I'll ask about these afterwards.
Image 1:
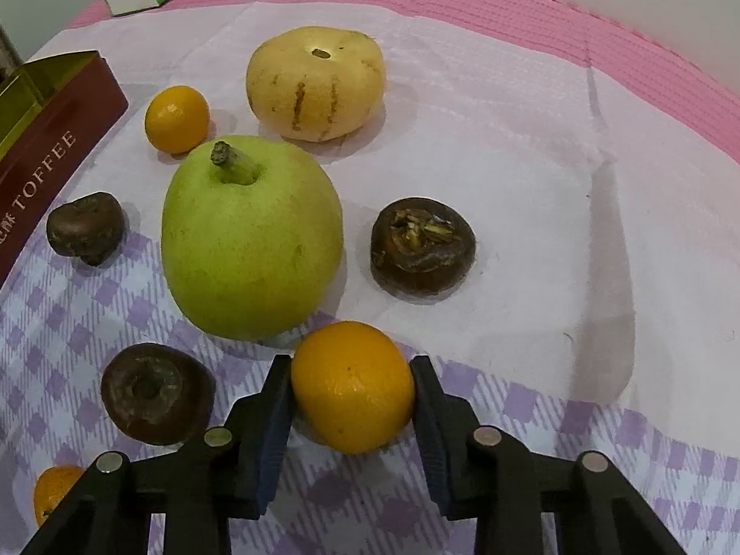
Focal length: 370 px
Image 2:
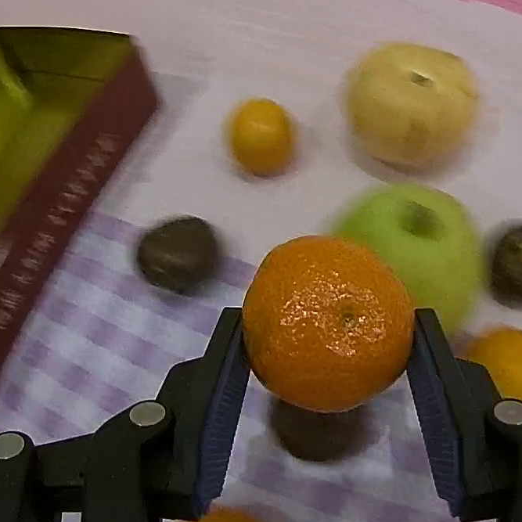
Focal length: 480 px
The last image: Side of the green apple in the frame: right.
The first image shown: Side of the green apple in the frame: left.
